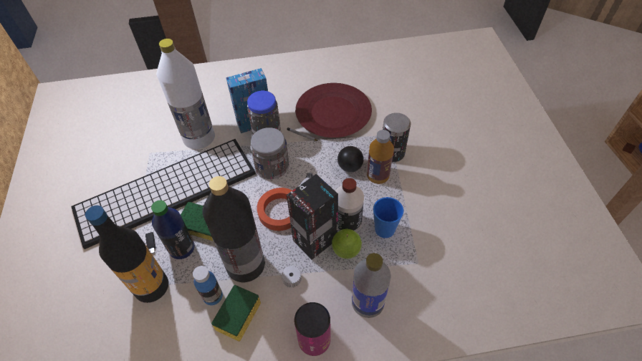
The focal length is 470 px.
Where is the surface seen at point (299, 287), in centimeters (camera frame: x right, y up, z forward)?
(-4.7, -23.3, 101.1)

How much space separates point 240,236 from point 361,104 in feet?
2.017

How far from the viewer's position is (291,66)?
4.727 feet

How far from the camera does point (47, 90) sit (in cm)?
139.9

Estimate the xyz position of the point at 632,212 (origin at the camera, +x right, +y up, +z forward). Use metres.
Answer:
(1.345, -0.138, 2.011)

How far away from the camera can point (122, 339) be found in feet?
3.123

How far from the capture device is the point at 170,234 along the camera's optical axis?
3.178 feet

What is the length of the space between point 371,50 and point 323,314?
922 millimetres

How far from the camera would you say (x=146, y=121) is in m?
1.315

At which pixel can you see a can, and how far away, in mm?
[313,328], 835 mm

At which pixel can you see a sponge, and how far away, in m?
[236,313], 0.938 m

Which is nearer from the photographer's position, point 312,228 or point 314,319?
point 314,319

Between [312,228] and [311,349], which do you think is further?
[312,228]

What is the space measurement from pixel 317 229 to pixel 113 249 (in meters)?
0.389

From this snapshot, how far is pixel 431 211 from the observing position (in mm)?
1118

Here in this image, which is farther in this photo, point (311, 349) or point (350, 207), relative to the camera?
point (350, 207)

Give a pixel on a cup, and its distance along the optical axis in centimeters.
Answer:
[387, 213], 108.0 centimeters

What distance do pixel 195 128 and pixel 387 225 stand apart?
54.9cm

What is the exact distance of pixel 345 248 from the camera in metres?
1.005

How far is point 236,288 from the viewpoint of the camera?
0.969 meters
